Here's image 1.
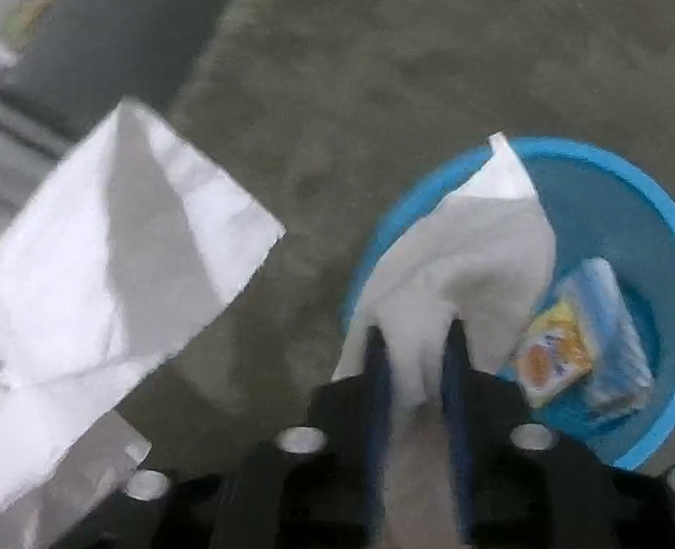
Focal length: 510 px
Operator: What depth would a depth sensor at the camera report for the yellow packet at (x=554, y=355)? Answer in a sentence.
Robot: The distance between the lens and the yellow packet at (x=554, y=355) is 15.8 inches.
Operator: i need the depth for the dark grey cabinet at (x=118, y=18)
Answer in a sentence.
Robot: The camera is separated from the dark grey cabinet at (x=118, y=18) by 37.6 inches.
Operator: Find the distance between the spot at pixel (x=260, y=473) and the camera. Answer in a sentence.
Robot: Measured from the camera, the spot at pixel (x=260, y=473) is 2.8 inches away.
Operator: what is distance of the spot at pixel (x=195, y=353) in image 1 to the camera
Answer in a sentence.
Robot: Judging by eye, the spot at pixel (x=195, y=353) in image 1 is 31.5 inches from the camera.
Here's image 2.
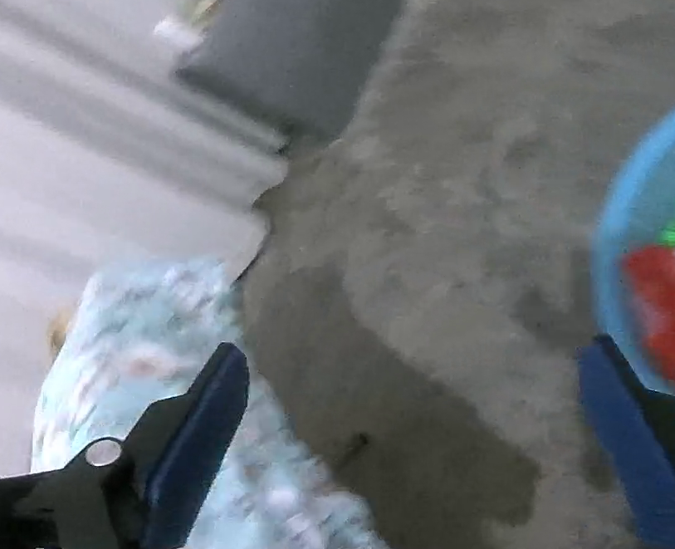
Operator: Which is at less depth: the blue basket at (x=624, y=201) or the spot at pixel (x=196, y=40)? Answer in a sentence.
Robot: From the camera's viewpoint, the closer of the blue basket at (x=624, y=201) and the spot at pixel (x=196, y=40) is the blue basket at (x=624, y=201).
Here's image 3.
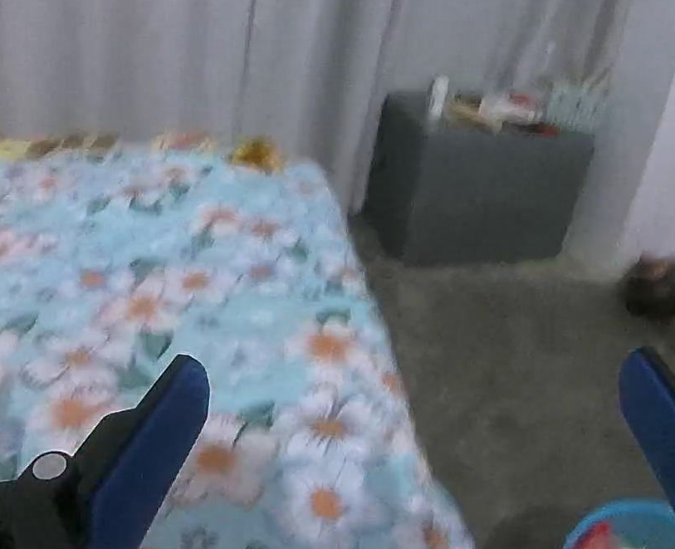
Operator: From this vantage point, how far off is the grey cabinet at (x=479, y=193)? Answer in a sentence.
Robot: The grey cabinet at (x=479, y=193) appears at a camera distance of 51.0 inches.
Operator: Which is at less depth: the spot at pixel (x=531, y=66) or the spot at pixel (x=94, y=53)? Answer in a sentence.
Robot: Of the spot at pixel (x=531, y=66) and the spot at pixel (x=94, y=53), the camera is closer to the spot at pixel (x=94, y=53).
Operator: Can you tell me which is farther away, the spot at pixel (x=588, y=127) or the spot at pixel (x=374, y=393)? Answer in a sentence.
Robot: Given the spot at pixel (x=588, y=127) and the spot at pixel (x=374, y=393), the farther one from the lens is the spot at pixel (x=588, y=127).
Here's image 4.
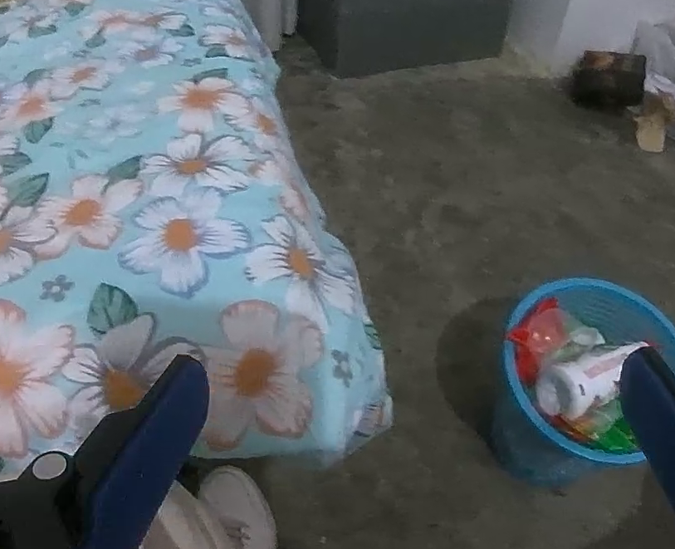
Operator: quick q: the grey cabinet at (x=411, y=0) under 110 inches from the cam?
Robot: yep
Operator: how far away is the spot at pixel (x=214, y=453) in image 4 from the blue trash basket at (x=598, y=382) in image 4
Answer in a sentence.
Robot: The spot at pixel (x=214, y=453) in image 4 lies at a distance from the blue trash basket at (x=598, y=382) in image 4 of about 16.5 inches.
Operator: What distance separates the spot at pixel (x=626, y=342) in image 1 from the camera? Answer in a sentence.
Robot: The spot at pixel (x=626, y=342) in image 1 appears at a camera distance of 14.1 inches.
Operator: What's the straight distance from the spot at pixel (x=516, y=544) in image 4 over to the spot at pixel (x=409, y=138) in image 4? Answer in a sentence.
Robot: The spot at pixel (x=516, y=544) in image 4 and the spot at pixel (x=409, y=138) in image 4 sit about 34.2 inches from each other.
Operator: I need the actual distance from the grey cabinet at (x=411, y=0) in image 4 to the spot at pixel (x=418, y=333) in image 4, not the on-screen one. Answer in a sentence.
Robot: The estimated distance from the spot at pixel (x=418, y=333) in image 4 to the grey cabinet at (x=411, y=0) in image 4 is 34.3 inches.
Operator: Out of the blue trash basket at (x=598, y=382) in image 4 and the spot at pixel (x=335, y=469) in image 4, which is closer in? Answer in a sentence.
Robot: Of the blue trash basket at (x=598, y=382) in image 4 and the spot at pixel (x=335, y=469) in image 4, nearest the camera position is the blue trash basket at (x=598, y=382) in image 4.
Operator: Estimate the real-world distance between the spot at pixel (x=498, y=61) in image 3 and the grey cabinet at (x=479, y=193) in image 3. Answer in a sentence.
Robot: The Euclidean distance from the spot at pixel (x=498, y=61) in image 3 to the grey cabinet at (x=479, y=193) in image 3 measures 18.3 inches.
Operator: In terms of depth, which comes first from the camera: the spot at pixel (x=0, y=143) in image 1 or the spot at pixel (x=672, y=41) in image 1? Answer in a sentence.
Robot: Looking at the spot at pixel (x=0, y=143) in image 1 and the spot at pixel (x=672, y=41) in image 1, the camera sits closer to the spot at pixel (x=672, y=41) in image 1.
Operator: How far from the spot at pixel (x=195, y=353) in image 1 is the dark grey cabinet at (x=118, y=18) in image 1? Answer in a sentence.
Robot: The estimated distance from the spot at pixel (x=195, y=353) in image 1 to the dark grey cabinet at (x=118, y=18) in image 1 is 29.0 inches.
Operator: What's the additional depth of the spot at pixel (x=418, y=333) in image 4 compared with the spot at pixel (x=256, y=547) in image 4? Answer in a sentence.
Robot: Seen from the camera, the spot at pixel (x=418, y=333) in image 4 lies further off than the spot at pixel (x=256, y=547) in image 4 by about 10.7 inches.
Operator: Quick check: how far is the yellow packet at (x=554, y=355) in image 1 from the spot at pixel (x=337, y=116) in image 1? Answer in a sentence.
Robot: The straight-line distance between the yellow packet at (x=554, y=355) in image 1 and the spot at pixel (x=337, y=116) in image 1 is 20.3 inches.
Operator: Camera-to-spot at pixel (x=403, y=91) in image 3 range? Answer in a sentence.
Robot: The camera is separated from the spot at pixel (x=403, y=91) in image 3 by 55.0 inches.
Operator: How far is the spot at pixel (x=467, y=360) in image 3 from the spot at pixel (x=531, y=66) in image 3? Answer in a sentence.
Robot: The distance separating the spot at pixel (x=467, y=360) in image 3 and the spot at pixel (x=531, y=66) in image 3 is roughly 35.0 inches.
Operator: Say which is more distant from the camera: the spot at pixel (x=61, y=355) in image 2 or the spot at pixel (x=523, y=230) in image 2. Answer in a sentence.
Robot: Comparing the spot at pixel (x=523, y=230) in image 2 and the spot at pixel (x=61, y=355) in image 2, the more distant object is the spot at pixel (x=523, y=230) in image 2.
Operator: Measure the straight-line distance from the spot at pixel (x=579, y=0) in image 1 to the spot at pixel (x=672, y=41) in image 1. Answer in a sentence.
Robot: Measured point to point, the spot at pixel (x=579, y=0) in image 1 and the spot at pixel (x=672, y=41) in image 1 are 6.1 inches apart.
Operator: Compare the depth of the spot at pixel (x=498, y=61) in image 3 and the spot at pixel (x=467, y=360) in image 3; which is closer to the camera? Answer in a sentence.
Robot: The spot at pixel (x=498, y=61) in image 3 and the spot at pixel (x=467, y=360) in image 3 differ in depth, and the closer of them is the spot at pixel (x=467, y=360) in image 3.
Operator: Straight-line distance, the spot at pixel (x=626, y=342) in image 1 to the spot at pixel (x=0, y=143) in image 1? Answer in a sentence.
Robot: The vector from the spot at pixel (x=626, y=342) in image 1 to the spot at pixel (x=0, y=143) in image 1 has a length of 51.0 inches.
